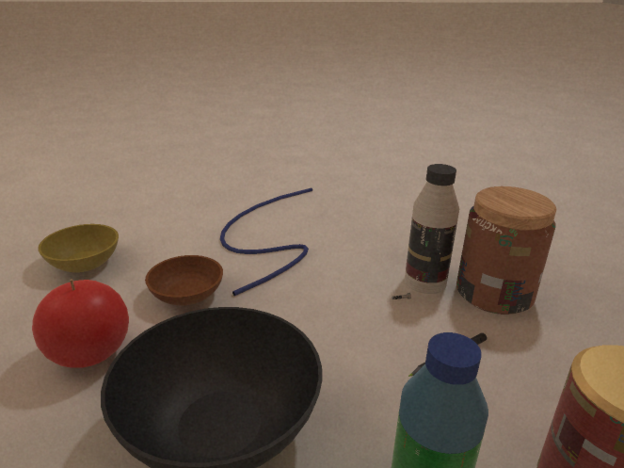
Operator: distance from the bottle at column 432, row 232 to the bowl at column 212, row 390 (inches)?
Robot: 10.9 in
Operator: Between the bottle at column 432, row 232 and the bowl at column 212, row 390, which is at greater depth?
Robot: the bottle
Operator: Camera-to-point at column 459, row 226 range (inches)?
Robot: 28.8 in
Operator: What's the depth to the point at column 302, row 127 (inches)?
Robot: 45.1 in
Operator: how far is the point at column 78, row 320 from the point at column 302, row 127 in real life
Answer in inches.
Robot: 31.6 in
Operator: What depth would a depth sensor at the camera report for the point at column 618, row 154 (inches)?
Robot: 39.9 in
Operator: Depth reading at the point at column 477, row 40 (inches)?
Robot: 96.2 in
